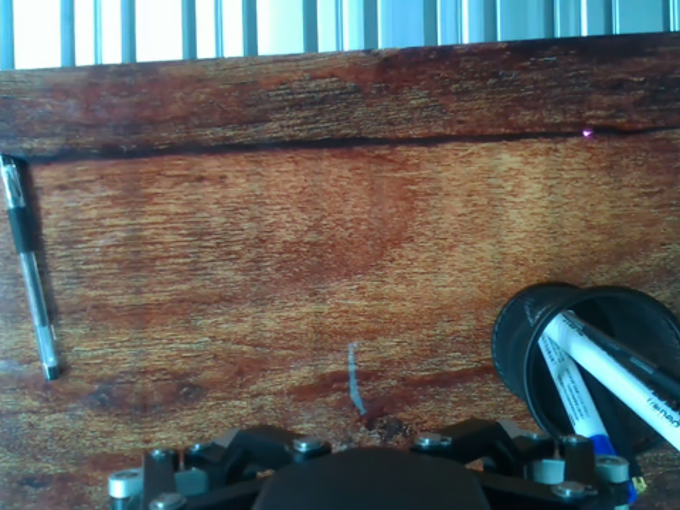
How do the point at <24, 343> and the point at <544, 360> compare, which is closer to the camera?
point at <544, 360>

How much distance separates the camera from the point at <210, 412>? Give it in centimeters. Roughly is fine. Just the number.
43

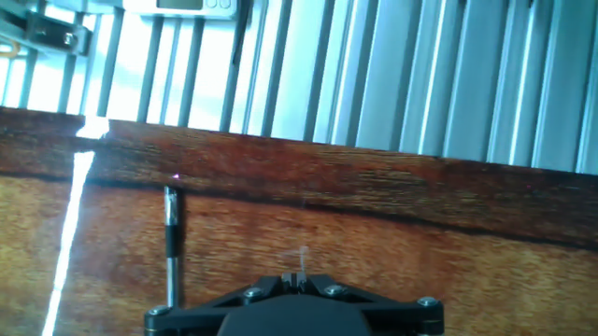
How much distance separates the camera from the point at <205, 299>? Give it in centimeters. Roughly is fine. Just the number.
39

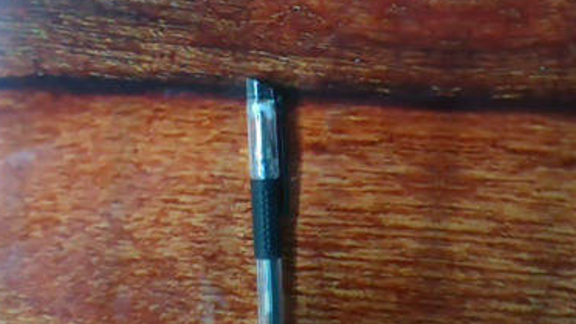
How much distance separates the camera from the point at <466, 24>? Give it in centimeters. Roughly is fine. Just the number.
25

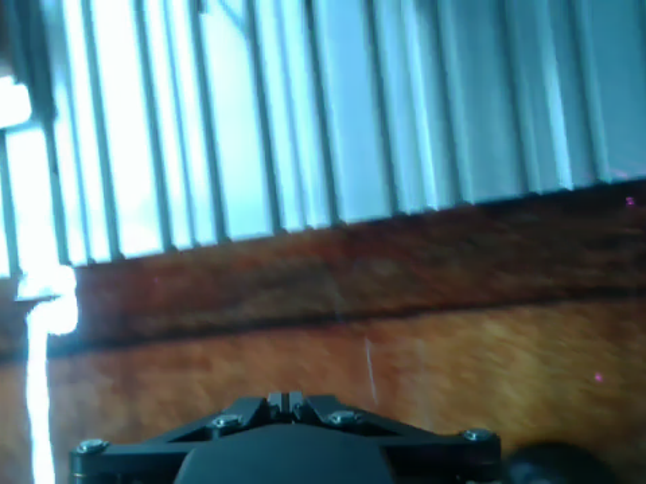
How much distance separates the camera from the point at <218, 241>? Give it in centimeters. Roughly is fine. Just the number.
42

